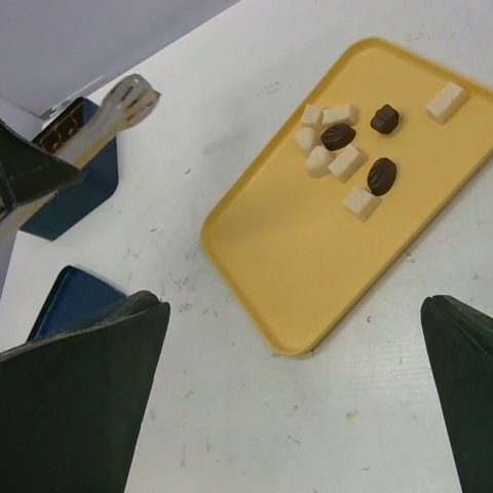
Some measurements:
Input: Is the gripper located right or left of the cream cube at (450, 98) in the camera view?
Output: left
Input: As the image shows it, is the yellow tray at (299, 256) left or right of the cream cube at (450, 98)?
Output: left
Input: If someone slid the yellow tray at (299, 256) over to the cream cube at (450, 98), would it travel up or down in the frame?
Output: up
